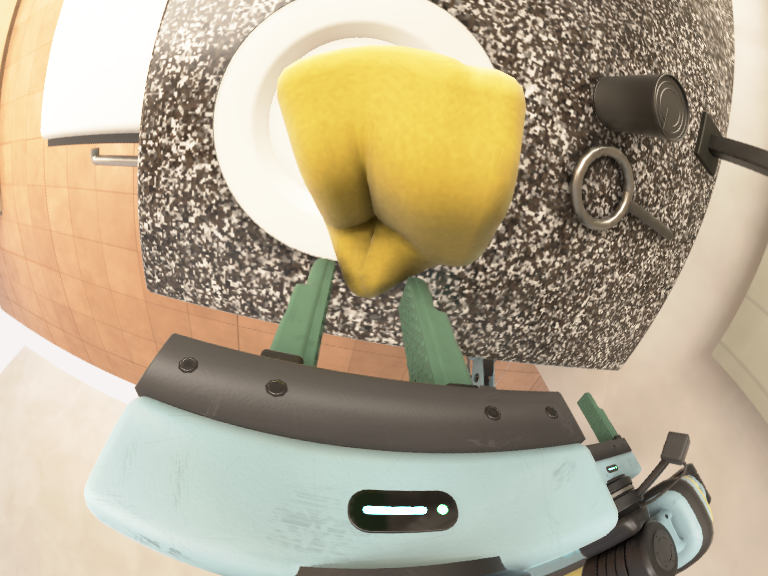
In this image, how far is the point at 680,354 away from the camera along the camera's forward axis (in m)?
0.657

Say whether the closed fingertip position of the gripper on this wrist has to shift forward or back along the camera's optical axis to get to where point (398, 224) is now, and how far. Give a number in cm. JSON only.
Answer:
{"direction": "back", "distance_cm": 3.5}

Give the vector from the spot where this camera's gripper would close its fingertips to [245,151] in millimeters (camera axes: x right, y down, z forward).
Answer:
(-114, -119, 68)

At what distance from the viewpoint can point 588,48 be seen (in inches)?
7.11

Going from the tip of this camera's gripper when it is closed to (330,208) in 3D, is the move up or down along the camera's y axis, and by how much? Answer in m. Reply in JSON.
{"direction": "up", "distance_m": 0.030}

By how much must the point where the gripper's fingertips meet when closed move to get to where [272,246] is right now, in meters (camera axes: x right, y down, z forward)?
(-0.106, -0.041, 0.131)

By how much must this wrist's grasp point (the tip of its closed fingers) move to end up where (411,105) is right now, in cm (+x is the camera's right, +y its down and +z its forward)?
(1.7, -5.4, -7.5)

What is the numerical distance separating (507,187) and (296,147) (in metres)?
0.073

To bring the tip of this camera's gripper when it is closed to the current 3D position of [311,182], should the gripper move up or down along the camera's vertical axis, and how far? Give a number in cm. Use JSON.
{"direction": "up", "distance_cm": 3.7}

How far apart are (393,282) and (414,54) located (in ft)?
0.341

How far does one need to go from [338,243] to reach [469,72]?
3.77 inches

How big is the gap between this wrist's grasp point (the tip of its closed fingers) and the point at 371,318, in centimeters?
18.4

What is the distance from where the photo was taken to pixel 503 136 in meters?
0.076

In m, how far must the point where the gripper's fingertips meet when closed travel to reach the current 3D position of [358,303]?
0.172

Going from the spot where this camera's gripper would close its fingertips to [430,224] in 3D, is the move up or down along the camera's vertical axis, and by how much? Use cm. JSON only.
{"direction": "up", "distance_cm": 2.1}

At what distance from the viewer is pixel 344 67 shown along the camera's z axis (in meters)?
0.078

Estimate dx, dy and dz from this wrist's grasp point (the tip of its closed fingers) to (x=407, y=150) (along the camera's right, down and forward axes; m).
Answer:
(0.015, -0.041, -0.068)

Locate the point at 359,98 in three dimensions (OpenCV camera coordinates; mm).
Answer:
(-8, -63, 84)

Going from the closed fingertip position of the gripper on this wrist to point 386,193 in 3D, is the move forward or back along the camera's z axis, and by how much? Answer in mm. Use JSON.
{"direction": "back", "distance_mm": 52}

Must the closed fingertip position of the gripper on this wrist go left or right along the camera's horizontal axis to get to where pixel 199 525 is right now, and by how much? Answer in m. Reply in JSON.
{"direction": "left", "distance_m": 0.019}
